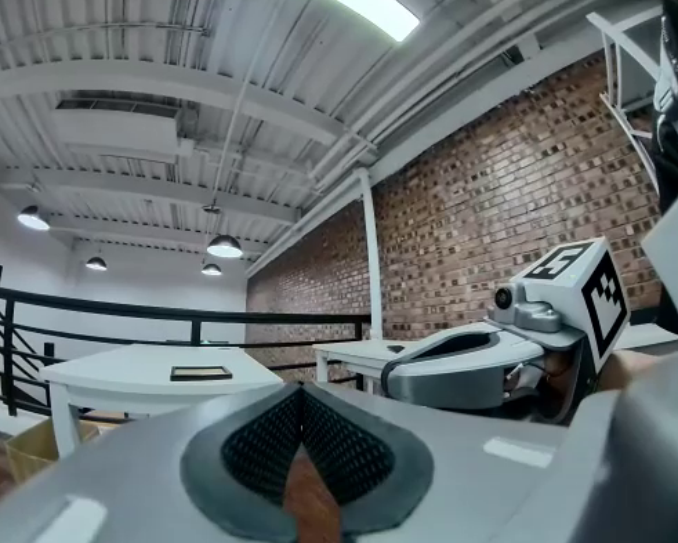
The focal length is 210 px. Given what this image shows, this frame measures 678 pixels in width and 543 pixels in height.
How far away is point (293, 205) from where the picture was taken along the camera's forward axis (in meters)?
3.806

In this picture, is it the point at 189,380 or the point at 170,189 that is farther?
the point at 170,189

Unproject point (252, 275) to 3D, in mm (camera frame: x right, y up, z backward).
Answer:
(-2657, -113, -6021)

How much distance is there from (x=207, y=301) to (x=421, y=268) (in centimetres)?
576.2

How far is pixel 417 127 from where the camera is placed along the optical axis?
1947 millimetres

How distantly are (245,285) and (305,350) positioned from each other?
3933 millimetres

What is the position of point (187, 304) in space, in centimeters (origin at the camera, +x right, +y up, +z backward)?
(-426.5, -92.5, -488.6)

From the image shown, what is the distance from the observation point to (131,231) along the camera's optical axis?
3349 millimetres

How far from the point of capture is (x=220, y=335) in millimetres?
5436

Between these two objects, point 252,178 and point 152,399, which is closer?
point 152,399

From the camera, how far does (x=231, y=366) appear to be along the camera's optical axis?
1.961 feet

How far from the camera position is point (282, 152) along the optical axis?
248.0cm

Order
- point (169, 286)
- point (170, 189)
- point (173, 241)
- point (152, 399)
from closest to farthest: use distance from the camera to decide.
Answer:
point (152, 399), point (170, 189), point (173, 241), point (169, 286)

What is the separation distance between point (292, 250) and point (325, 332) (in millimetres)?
1906

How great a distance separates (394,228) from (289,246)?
8.554 ft

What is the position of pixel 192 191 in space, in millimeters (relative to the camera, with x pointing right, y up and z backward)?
(-2302, 1342, -2744)

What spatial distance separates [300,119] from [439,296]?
2030mm

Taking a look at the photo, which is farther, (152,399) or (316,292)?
(316,292)

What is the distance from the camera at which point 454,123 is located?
1614 mm

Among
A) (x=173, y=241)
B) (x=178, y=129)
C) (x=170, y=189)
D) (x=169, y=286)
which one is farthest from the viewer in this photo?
(x=169, y=286)

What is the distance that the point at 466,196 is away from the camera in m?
1.564

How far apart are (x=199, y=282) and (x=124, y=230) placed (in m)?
2.524

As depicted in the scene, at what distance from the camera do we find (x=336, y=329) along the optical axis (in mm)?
2664
